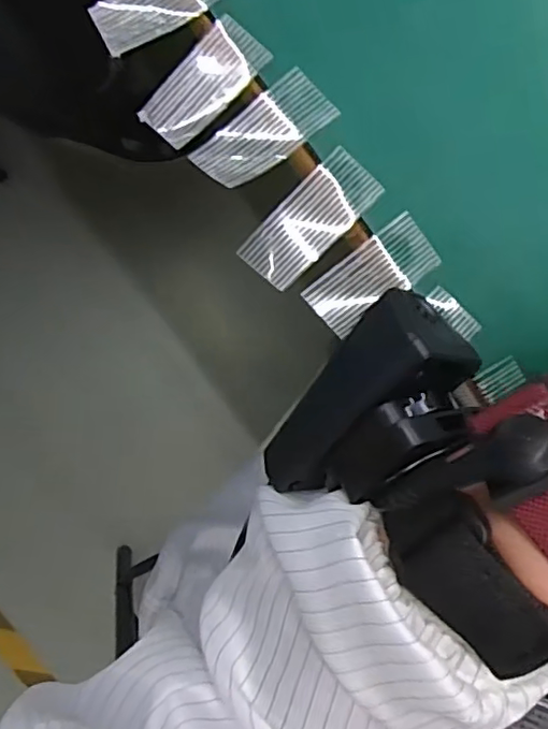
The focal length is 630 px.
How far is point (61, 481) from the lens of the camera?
1.13 metres

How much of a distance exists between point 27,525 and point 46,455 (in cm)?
12.2

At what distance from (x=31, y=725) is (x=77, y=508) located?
3.219ft

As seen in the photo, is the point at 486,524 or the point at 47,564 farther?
the point at 47,564

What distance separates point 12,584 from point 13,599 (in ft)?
0.09

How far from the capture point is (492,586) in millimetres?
146

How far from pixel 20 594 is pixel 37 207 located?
2.276 feet

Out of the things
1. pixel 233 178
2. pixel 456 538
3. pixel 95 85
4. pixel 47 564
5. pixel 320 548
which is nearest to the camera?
pixel 456 538

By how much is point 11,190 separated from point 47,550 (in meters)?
0.64

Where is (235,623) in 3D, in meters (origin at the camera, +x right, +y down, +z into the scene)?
(-0.012, 0.082, 0.197)

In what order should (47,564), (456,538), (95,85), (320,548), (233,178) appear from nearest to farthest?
(456,538), (320,548), (233,178), (95,85), (47,564)

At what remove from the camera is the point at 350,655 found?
0.16 m

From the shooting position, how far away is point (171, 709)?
182 millimetres

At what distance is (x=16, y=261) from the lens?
3.918 feet

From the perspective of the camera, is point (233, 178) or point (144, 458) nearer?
point (233, 178)

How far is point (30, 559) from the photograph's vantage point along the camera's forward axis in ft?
3.58

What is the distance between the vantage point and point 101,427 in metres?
1.18

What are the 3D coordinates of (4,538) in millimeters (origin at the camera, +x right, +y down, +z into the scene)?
(-433, 281, 1020)

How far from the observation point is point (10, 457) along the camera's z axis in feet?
3.45

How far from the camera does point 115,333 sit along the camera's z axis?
1505 millimetres

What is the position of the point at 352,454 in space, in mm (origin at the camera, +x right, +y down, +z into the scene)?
(24, 27, 188)

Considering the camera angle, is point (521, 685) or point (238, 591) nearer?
point (521, 685)

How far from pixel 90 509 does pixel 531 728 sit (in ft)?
3.36
